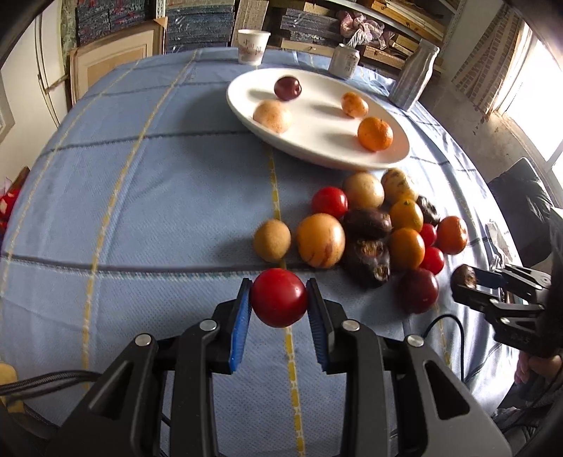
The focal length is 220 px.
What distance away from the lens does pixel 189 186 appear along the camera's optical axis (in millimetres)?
183

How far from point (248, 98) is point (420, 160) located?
0.953ft

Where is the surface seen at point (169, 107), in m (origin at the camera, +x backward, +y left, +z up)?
(-0.244, 0.156, 0.179)

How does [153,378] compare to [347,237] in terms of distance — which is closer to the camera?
[153,378]

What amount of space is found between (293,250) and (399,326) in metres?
0.114

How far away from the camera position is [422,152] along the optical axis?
313 millimetres

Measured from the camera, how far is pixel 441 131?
0.395m

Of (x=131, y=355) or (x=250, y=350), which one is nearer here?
(x=131, y=355)

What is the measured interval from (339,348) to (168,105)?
34.2 centimetres

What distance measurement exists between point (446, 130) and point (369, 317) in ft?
5.829

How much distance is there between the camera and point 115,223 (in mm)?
150

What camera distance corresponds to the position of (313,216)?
0.160 m

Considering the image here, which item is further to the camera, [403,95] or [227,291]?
[403,95]

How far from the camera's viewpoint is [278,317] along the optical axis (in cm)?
10.2

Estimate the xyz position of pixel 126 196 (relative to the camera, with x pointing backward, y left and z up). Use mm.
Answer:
(-165, 142, 33)

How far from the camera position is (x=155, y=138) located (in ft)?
0.679

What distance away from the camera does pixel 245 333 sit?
91mm
